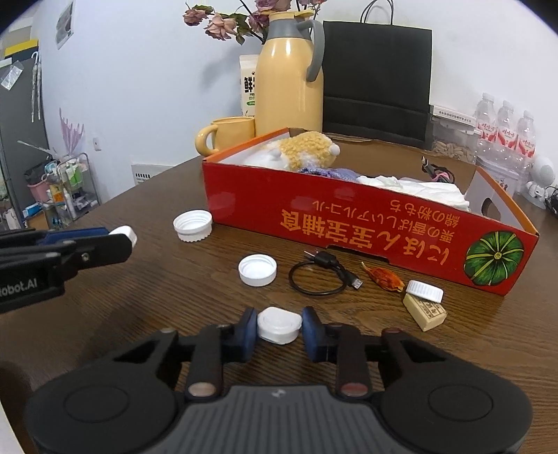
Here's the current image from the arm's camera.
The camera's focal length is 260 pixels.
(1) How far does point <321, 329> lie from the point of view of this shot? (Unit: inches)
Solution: 4
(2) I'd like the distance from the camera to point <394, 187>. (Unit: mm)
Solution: 211
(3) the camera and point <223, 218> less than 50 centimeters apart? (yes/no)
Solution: Yes
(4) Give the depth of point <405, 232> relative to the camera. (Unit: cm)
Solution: 19
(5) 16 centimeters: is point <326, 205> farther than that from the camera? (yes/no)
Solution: Yes
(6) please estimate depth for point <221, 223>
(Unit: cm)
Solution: 28
